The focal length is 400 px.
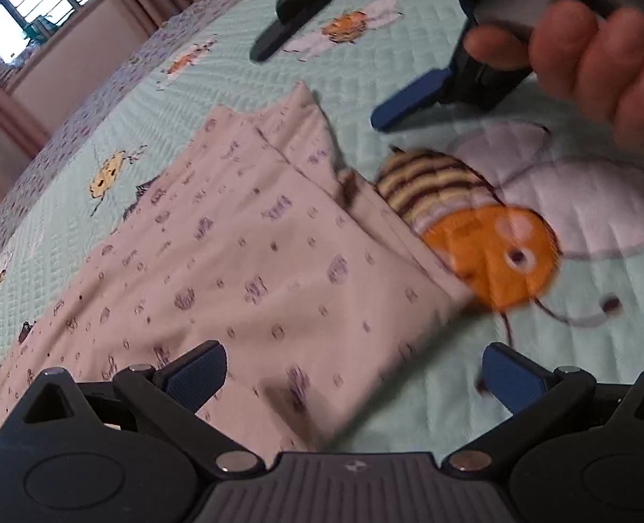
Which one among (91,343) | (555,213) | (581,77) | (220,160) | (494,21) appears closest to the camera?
(581,77)

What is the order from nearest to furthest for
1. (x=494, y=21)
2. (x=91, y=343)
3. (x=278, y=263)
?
1. (x=494, y=21)
2. (x=278, y=263)
3. (x=91, y=343)

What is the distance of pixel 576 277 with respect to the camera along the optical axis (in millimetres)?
145

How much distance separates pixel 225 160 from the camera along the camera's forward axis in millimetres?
307

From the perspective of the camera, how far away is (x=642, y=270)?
129 mm

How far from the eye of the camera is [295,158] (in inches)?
10.47

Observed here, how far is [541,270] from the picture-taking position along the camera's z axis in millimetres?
154

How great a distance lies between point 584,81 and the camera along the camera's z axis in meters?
0.10

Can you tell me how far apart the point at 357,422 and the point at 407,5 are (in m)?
0.42

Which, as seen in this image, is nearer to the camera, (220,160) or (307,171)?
(307,171)

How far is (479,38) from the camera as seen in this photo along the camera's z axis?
0.429ft

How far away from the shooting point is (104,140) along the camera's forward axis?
65.1 cm

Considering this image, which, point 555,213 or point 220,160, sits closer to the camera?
point 555,213

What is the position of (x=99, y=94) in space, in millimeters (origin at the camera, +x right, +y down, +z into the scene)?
(-798, -577, 1164)

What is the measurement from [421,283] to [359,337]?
0.119ft

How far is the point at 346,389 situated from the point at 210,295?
103mm

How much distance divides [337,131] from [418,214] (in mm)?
113

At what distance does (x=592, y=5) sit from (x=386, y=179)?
150 mm

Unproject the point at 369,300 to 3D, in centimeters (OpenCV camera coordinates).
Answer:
(2.1, 1.7, 17.3)

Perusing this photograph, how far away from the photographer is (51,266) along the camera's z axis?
17.61 inches

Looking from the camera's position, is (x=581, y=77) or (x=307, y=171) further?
(x=307, y=171)

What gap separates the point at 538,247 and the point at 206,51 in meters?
0.70

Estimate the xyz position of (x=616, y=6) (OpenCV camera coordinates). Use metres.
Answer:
(0.093, -0.083, 0.082)
